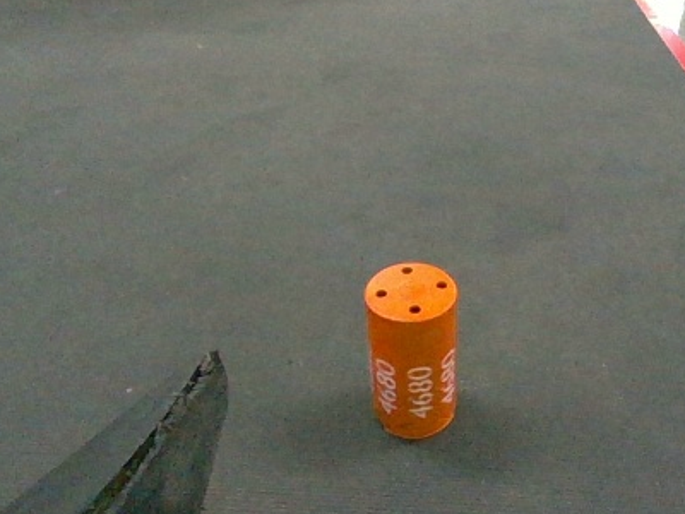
Q: 2.6 cm: is the cap wider than that? Answer yes or no.
A: Yes.
Q: What's the depth of the cap in this frame in centimeters? Number only.
A: 32
